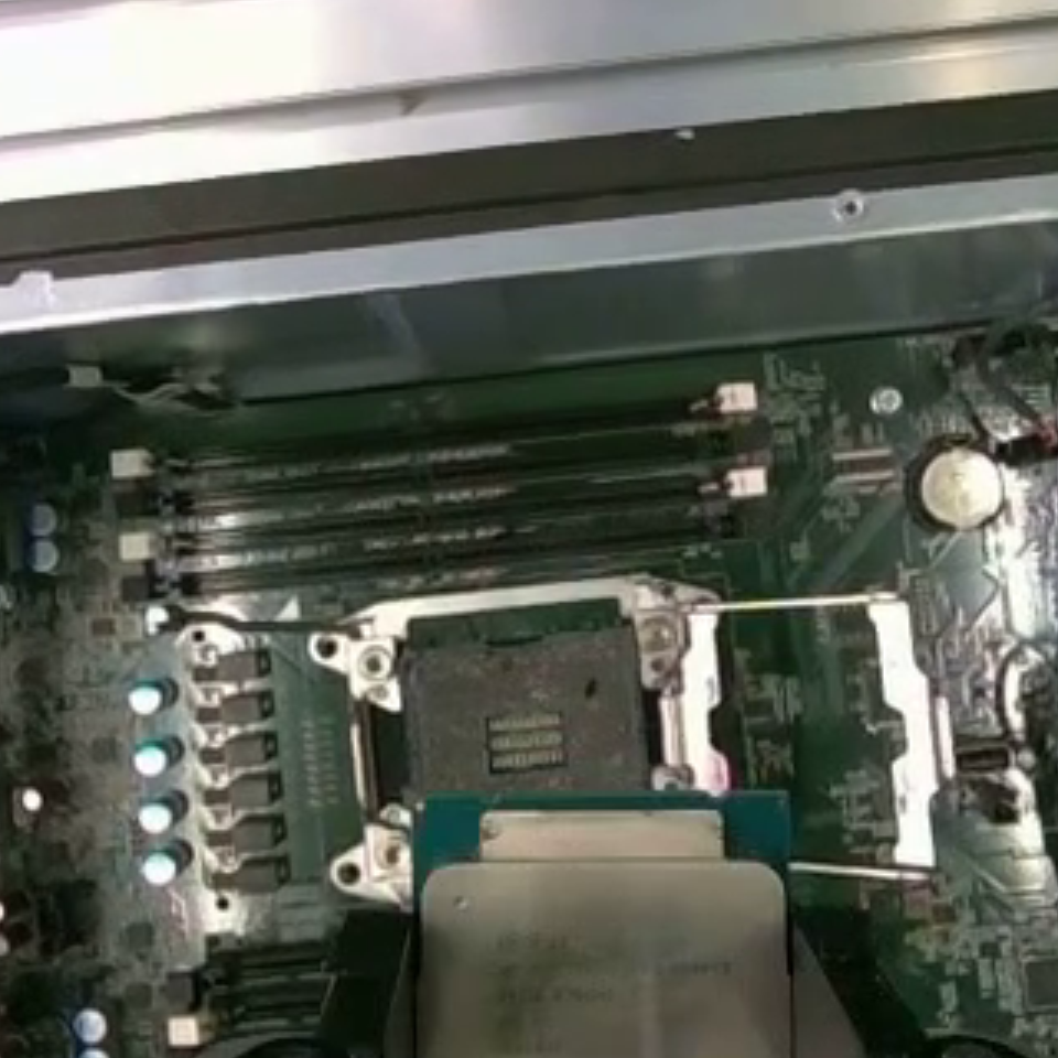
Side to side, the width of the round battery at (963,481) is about 2.3 cm.
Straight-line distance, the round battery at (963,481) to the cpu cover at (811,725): 7.1 cm.
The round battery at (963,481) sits 32.2 cm from the camera.
